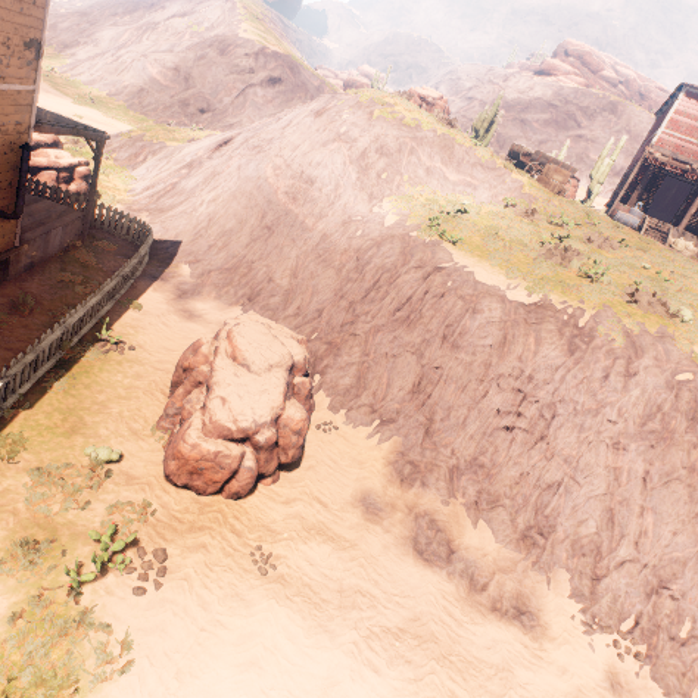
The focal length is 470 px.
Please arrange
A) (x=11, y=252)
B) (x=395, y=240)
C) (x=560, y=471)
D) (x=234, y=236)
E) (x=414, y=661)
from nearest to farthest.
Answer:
(x=414, y=661) < (x=560, y=471) < (x=11, y=252) < (x=395, y=240) < (x=234, y=236)

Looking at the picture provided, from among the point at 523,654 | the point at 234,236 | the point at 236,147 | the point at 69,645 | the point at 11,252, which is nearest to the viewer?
the point at 69,645

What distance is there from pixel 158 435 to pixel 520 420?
8.36 m

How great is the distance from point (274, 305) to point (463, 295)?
6.23 m

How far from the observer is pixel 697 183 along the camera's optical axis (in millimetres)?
22172

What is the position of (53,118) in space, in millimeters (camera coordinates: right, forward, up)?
(-8295, 12973, 6529)

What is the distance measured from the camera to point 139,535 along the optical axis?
8.07 metres

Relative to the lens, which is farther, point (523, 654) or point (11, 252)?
point (11, 252)

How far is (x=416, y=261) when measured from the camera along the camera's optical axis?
14282mm

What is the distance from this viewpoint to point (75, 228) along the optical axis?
15.4 meters

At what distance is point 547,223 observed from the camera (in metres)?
18.3

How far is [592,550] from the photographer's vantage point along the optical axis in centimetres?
1049

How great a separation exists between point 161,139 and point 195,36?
26.5 meters

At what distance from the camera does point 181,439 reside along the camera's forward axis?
8.79 meters

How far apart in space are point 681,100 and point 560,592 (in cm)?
2389

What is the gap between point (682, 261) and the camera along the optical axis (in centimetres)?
1743

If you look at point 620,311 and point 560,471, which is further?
point 620,311

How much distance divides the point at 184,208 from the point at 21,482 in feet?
45.8

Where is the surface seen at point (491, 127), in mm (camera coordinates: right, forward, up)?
(9825, 30911, 15367)

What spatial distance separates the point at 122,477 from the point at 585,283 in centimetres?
1297

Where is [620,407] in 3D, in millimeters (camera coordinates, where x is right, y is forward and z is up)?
(6432, 11106, -1326)

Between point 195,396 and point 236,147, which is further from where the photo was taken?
point 236,147

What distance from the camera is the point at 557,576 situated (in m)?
10.3
